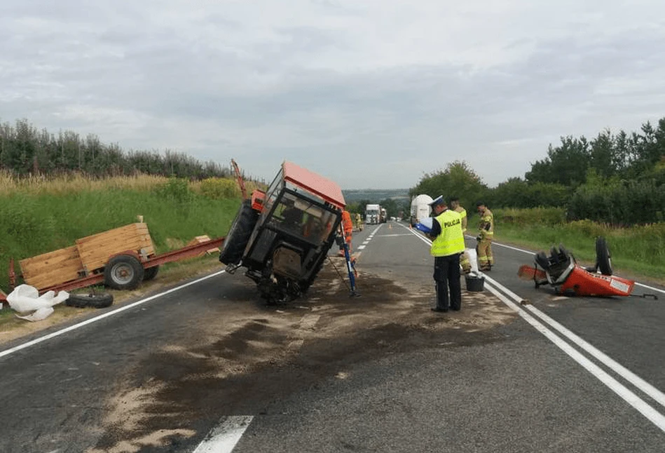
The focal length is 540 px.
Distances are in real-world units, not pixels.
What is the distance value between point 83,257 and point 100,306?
205cm

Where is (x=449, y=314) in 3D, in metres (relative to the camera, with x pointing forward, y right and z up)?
(8.18, 1.76, -1.33)

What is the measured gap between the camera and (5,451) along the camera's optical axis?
3684 millimetres

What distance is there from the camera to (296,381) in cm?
511

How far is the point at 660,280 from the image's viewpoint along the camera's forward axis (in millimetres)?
12953

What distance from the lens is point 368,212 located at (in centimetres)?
6925

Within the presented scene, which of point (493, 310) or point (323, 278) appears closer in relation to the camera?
point (493, 310)

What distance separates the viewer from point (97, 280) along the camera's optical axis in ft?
35.5

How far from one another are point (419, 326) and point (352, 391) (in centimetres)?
281

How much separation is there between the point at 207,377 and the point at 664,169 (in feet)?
172

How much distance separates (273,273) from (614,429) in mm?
6061

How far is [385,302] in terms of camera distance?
368 inches

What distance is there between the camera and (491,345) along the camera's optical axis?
629 centimetres

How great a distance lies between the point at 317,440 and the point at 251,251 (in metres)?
5.69

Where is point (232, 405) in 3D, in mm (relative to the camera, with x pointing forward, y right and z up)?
(4480, -822, -1478)

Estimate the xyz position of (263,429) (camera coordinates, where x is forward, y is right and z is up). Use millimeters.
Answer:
(3945, -499, -1475)

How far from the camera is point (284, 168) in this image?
9625 millimetres

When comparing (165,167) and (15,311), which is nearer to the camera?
(15,311)

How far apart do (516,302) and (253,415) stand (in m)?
6.08

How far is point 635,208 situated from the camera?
35906 mm

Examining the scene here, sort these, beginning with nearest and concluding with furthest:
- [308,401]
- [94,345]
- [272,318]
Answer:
[308,401] → [94,345] → [272,318]

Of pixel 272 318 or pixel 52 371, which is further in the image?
pixel 272 318

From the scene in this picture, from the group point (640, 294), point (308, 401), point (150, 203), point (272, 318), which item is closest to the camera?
point (308, 401)
